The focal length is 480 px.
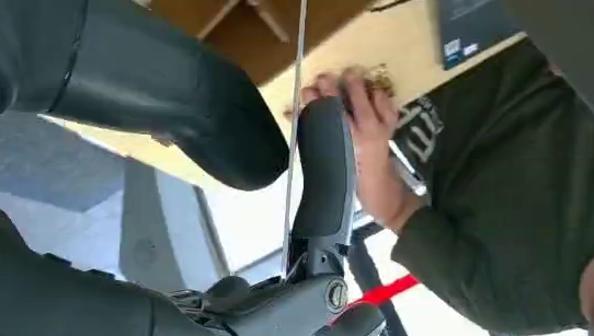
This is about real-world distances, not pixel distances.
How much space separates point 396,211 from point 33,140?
1.324m

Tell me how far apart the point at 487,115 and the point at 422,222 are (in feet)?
0.677

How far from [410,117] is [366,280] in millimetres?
2644

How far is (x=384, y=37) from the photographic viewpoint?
0.517 metres

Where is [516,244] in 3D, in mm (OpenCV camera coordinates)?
(328, 115, 696)

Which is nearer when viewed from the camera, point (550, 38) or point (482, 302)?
point (550, 38)

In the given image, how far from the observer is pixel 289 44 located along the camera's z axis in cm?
26.1

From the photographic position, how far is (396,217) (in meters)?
0.724

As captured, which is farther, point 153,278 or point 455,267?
point 153,278

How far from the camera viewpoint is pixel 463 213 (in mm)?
753

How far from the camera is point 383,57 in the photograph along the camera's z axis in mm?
546

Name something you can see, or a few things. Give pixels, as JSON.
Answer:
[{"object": "card", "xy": [300, 61]}]

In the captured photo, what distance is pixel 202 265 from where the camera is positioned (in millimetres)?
1398

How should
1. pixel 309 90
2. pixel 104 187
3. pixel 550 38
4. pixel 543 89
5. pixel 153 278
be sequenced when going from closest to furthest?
pixel 550 38 → pixel 309 90 → pixel 543 89 → pixel 153 278 → pixel 104 187

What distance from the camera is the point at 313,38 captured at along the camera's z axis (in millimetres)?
253

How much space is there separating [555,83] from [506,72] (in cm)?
7.4

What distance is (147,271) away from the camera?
1319mm

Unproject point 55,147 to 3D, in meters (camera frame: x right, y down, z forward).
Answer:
(-0.823, -0.070, 1.623)
